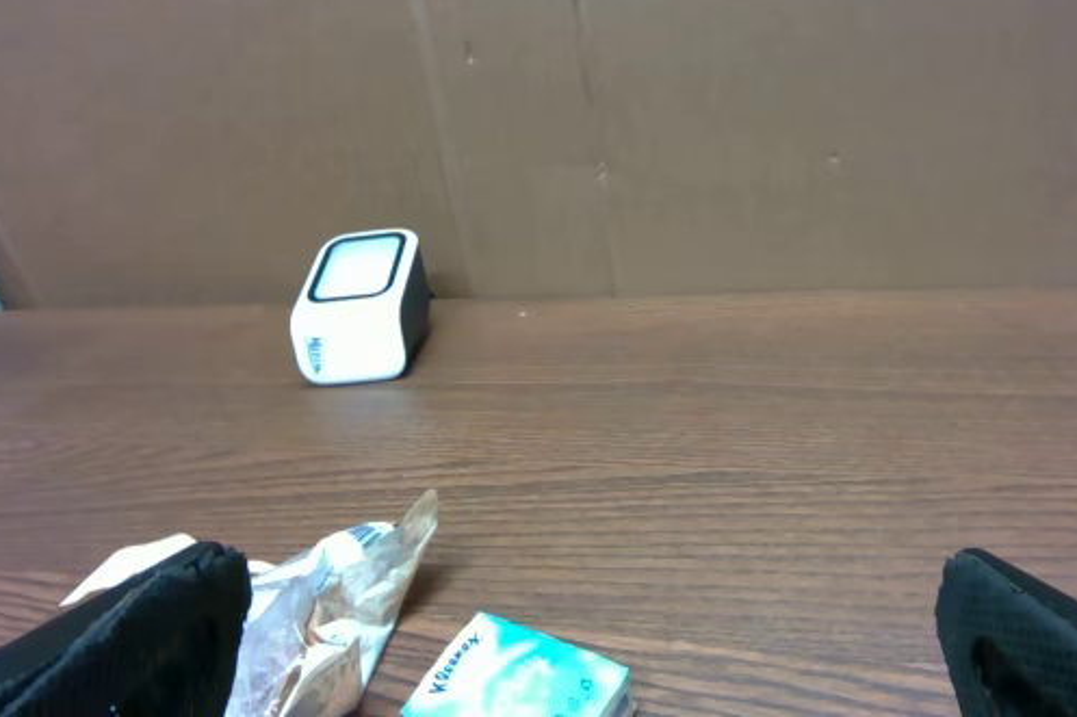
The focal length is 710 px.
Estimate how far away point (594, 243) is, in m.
0.643
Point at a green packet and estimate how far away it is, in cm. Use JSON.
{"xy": [508, 672], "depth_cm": 26.5}
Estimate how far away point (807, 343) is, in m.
0.527
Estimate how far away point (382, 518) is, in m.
0.403
